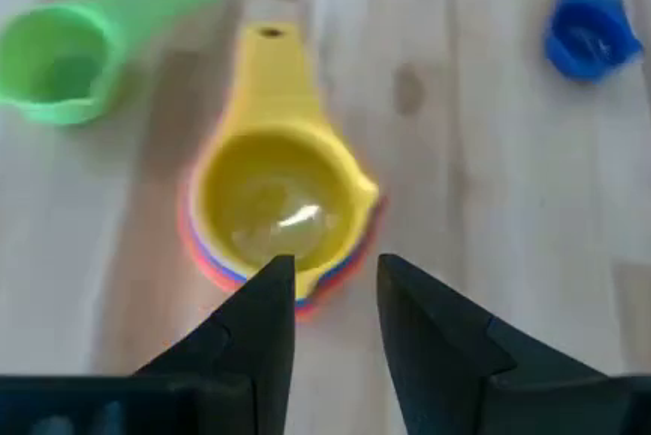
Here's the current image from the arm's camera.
measured depth of the green cup seen at [65, 45]:
270 mm
finger alignment to the green cup seen at [65, 45]:
Left by 140 mm, up by 41 mm
the yellow cup seen at [283, 199] side-to-side offset from the fingertips:
Left by 17 mm
jaw tips to the yellow cup seen at [283, 199] forward along the tool axis:
111 mm
